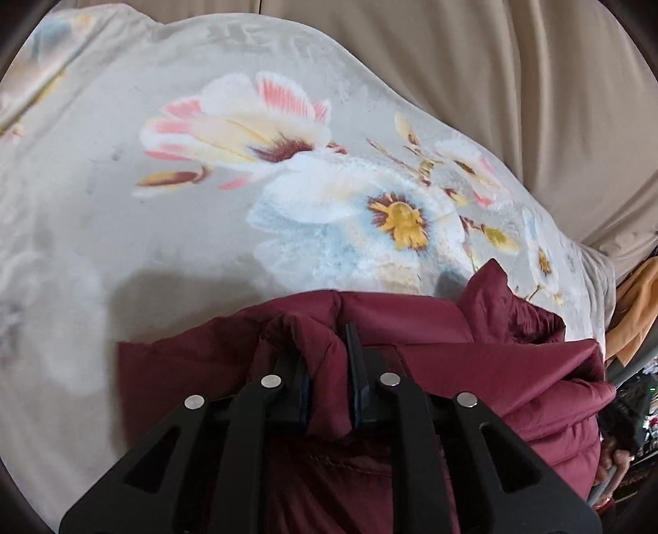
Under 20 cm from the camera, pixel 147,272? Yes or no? yes
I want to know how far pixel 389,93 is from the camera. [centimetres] I'd estimate 33.6 cm.
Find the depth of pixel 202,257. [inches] 5.4 in from the camera.
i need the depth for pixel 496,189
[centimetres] Depth: 32.8 cm.
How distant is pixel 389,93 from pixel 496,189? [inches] approx 9.2 in
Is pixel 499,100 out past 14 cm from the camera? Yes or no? yes
